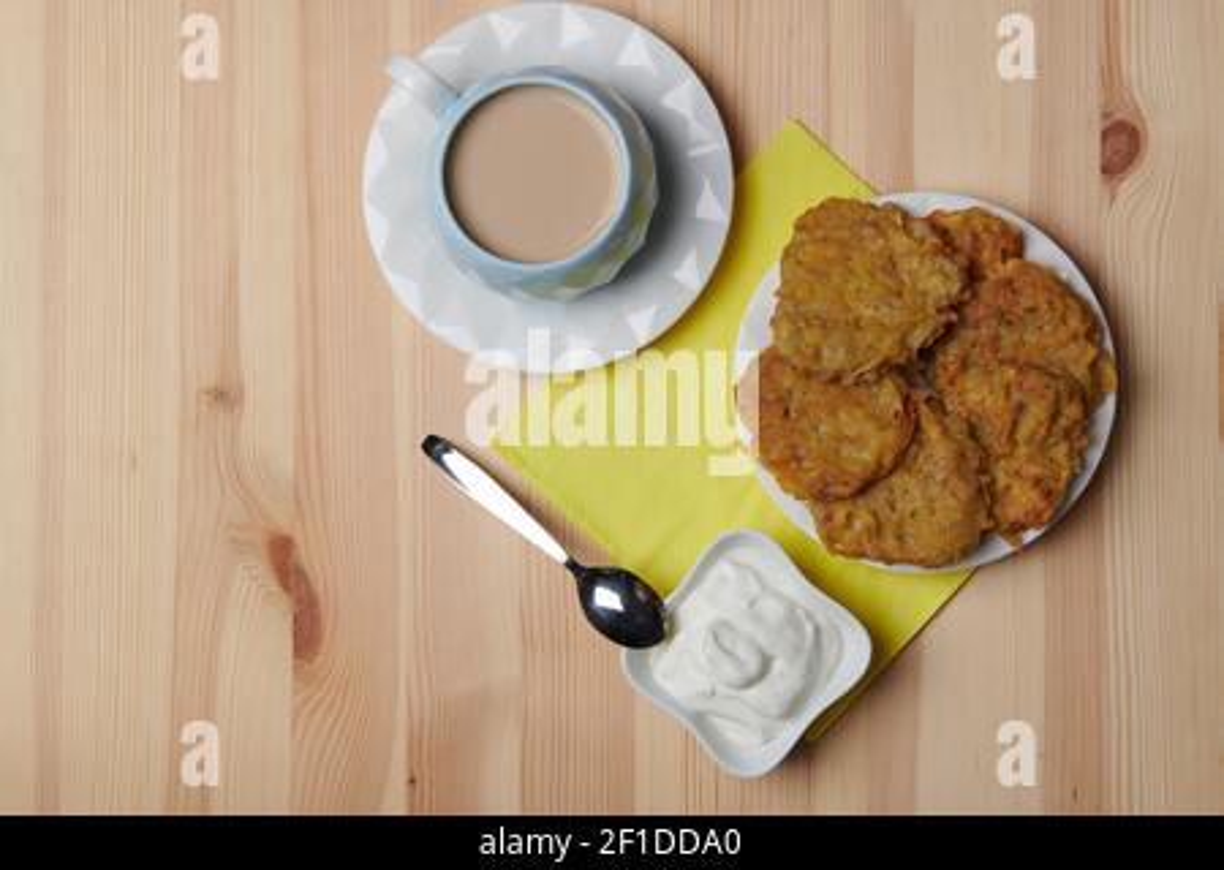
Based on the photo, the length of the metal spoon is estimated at 0.140 metres.
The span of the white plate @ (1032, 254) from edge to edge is 0.174 metres.
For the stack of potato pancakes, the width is 0.160 metres.
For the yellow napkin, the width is 0.227 metres.
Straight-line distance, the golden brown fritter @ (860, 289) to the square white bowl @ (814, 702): 0.185 metres.
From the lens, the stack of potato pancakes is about 0.896 metres away.
